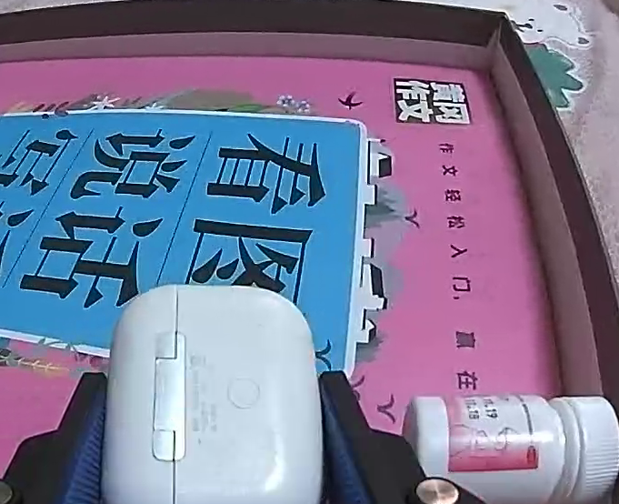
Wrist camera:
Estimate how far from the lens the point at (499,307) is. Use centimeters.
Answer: 15.6 cm
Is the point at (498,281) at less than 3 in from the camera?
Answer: nope
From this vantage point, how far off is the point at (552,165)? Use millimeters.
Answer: 171 mm
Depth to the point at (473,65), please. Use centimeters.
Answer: 24.0 cm
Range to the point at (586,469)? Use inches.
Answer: 3.9 in
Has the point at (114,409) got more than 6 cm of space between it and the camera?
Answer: yep
